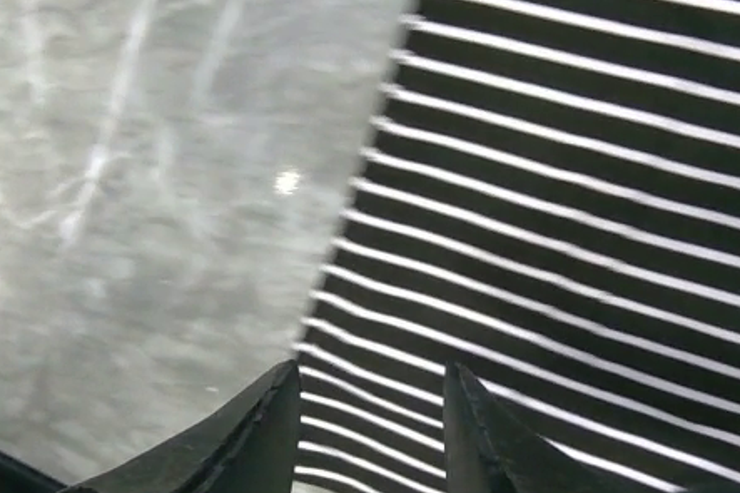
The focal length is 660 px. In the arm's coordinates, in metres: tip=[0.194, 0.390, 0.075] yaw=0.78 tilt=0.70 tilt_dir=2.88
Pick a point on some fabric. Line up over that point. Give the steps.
Fabric: pixel (647, 204)
Going straight down, the gripper lands at: (454, 309)
Gap right in the image ≈ 0.053 m
Gap up in the image ≈ 0.035 m
Image right, in the arm's axes = (cos(yaw), sin(yaw)) = (cos(0.78), sin(0.78)) = (0.711, 0.703)
Image up, in the arm's axes = (-sin(yaw), cos(yaw)) = (-0.703, 0.711)
Move = gap right × image right + gap up × image up = 0.053 × (0.711, 0.703) + 0.035 × (-0.703, 0.711) = (0.013, 0.062) m
Goal = tip + move = (0.194, 0.390) + (0.013, 0.062) = (0.207, 0.452) m
Distance to move = √(0.013² + 0.062²) = 0.063 m
Lined up already (within 0.02 m)? 0.063 ≥ 0.02, so no
